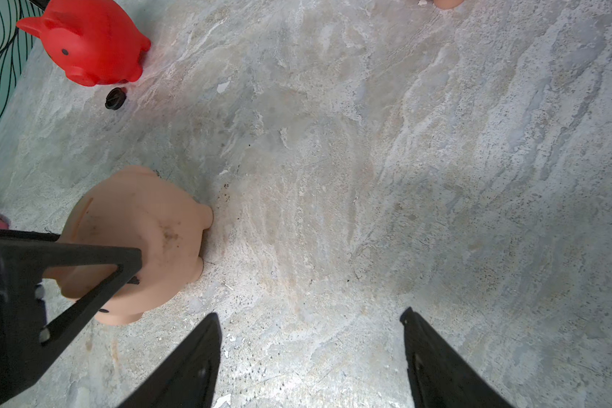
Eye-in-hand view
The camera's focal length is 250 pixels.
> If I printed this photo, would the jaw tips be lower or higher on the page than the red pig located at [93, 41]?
Lower.
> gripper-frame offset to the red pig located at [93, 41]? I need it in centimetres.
28.0 left, 10.2 up and 30.0 forward
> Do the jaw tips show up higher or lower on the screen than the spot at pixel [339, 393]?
Higher.
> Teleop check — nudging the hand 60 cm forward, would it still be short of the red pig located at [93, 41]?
No.
